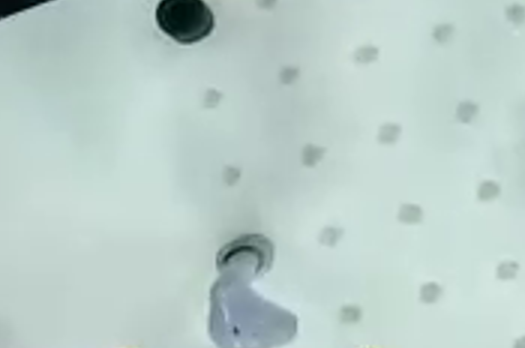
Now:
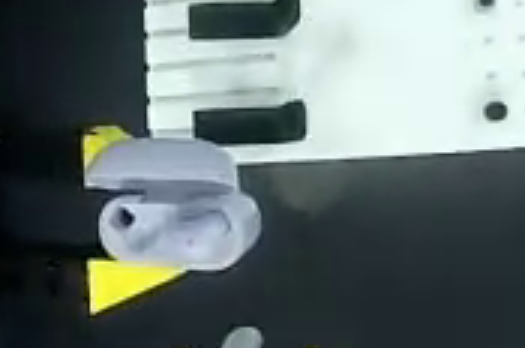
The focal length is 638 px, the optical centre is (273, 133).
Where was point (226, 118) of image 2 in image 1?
out of view
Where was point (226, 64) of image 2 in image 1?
out of view
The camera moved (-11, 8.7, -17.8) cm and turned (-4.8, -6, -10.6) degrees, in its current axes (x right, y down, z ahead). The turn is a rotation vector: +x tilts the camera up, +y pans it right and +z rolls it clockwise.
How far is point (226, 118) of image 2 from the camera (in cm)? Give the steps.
In image 1: out of view, so can't triangulate
Depth ~ 34.1 cm
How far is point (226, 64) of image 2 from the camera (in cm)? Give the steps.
In image 1: out of view, so can't triangulate
Depth ~ 36.5 cm
